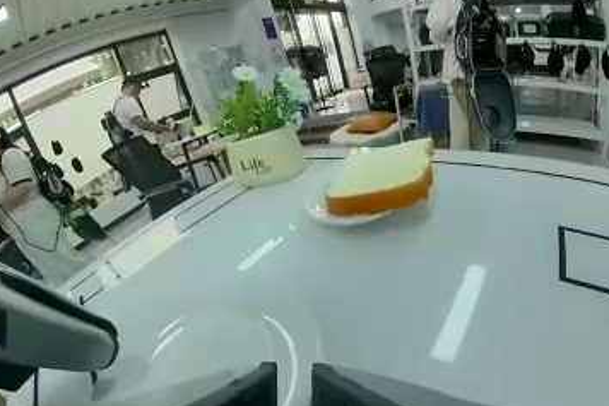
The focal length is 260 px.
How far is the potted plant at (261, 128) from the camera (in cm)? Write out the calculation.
True size ≈ 14.1 cm
Edge pixels: (257, 184), (264, 90)
Size in pixels = sqrt((264 - 257)^2 + (184 - 90)^2) = 94 px
Depth = focal length * true size / size in pixels = 260 * 14.1 / 94 = 39.0 cm
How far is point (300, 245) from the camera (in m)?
0.240
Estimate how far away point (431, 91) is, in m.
1.734
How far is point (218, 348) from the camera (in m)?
0.149
